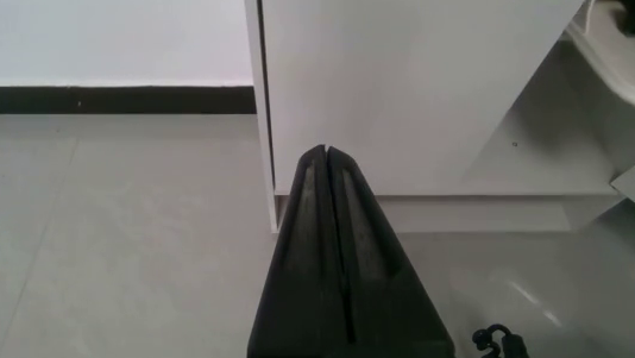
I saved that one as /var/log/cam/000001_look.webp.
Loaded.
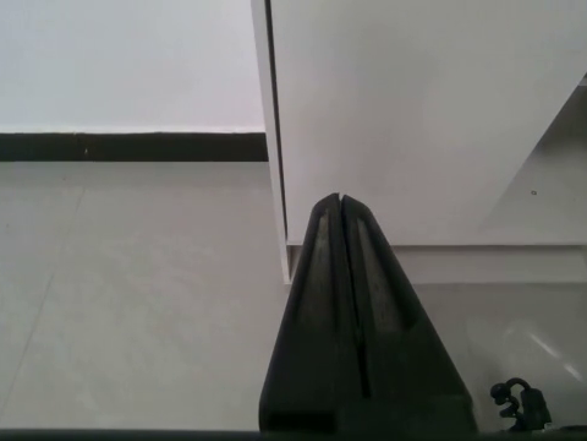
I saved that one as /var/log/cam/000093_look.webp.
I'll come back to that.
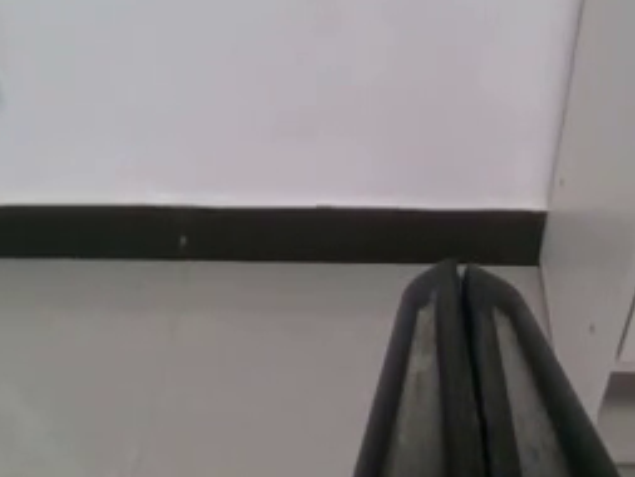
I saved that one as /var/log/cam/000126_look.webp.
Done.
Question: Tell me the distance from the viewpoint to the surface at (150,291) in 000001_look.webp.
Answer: From the lens, the surface at (150,291) in 000001_look.webp is about 18.6 inches away.

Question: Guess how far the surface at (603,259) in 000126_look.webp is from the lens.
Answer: The distance between the lens and the surface at (603,259) in 000126_look.webp is 19.8 inches.

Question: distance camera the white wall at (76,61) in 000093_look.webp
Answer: The white wall at (76,61) in 000093_look.webp appears at a camera distance of 19.9 inches.

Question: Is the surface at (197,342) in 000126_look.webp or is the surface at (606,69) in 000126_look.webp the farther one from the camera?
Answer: Of the surface at (197,342) in 000126_look.webp and the surface at (606,69) in 000126_look.webp, the more remote from the camera is the surface at (197,342) in 000126_look.webp.

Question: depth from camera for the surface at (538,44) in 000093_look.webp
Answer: The surface at (538,44) in 000093_look.webp is at a depth of 9.3 inches.

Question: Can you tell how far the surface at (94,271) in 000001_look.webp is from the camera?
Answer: The camera sees the surface at (94,271) in 000001_look.webp at a depth of 18.8 inches.

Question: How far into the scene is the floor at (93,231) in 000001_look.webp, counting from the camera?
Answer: The floor at (93,231) in 000001_look.webp sits 19.9 inches from the camera.

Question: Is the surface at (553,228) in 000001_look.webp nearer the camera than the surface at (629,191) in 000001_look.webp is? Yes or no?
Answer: no

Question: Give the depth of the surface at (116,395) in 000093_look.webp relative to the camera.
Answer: The range from the camera to the surface at (116,395) in 000093_look.webp is 18.0 inches.

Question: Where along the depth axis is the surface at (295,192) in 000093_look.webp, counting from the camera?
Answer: The surface at (295,192) in 000093_look.webp is at a depth of 14.0 inches.

